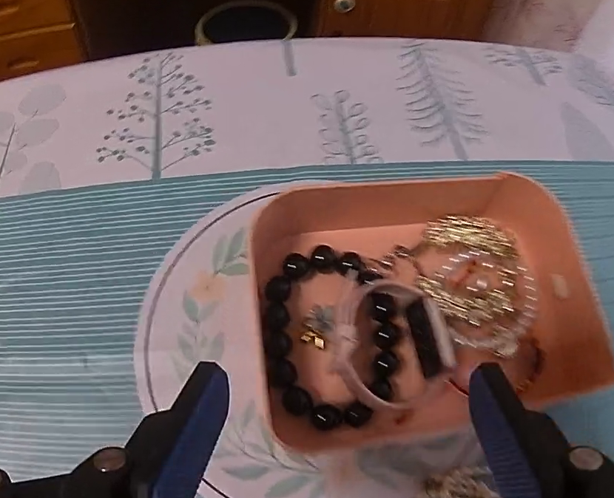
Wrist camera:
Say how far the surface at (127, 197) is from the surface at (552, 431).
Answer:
It's about 26.8 centimeters.
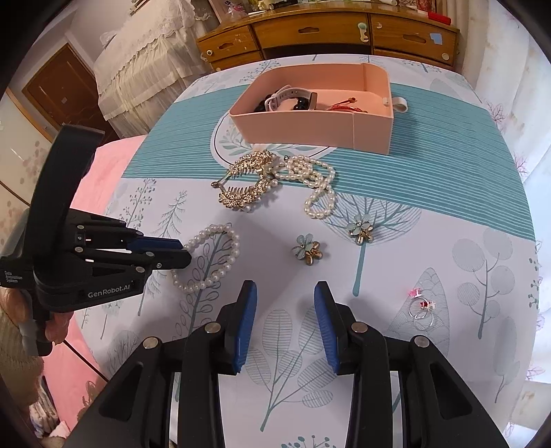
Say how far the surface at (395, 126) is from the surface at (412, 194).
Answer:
It's about 9.9 centimeters.
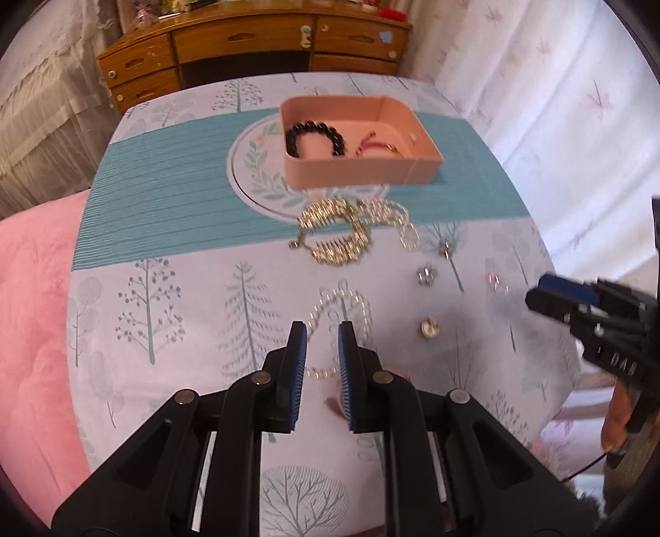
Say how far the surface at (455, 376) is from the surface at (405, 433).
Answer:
It's about 19.9 centimeters.
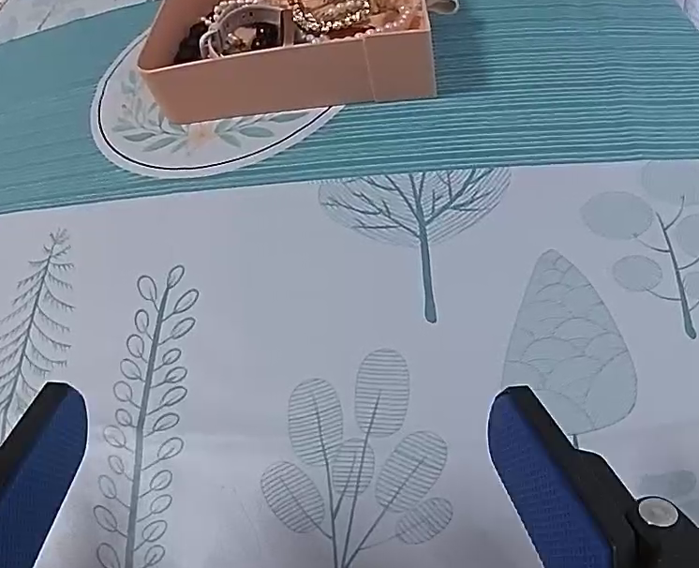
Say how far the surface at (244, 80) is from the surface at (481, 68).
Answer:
It's about 14.5 centimeters.
